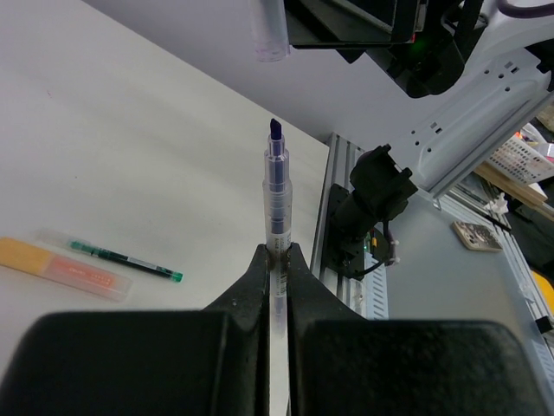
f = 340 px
Operator: Estimate the real-world distance between the point at (x=506, y=224) and the point at (x=468, y=27).
(A) 2660 millimetres (B) 1527 millimetres (C) 504 millimetres (D) 877 millimetres
Robot: (D) 877 millimetres
Operator: whats closer to the camera the point at (x=471, y=276) or the point at (x=506, y=224)
(A) the point at (x=471, y=276) (B) the point at (x=506, y=224)
Robot: (A) the point at (x=471, y=276)
Operator: What depth does the camera see the point at (x=157, y=295) at?
(A) 168 millimetres (B) 345 millimetres
Robot: (B) 345 millimetres
Operator: From where this photo was taken, how far away is the point at (x=131, y=156)?
(A) 450 millimetres (B) 270 millimetres (C) 97 millimetres (D) 162 millimetres
Robot: (A) 450 millimetres
Operator: Estimate, in the real 3D scene, the distance from the point at (x=157, y=295) to the point at (x=249, y=87).
(A) 550 millimetres (B) 1868 millimetres (C) 298 millimetres (D) 1013 millimetres
Robot: (A) 550 millimetres
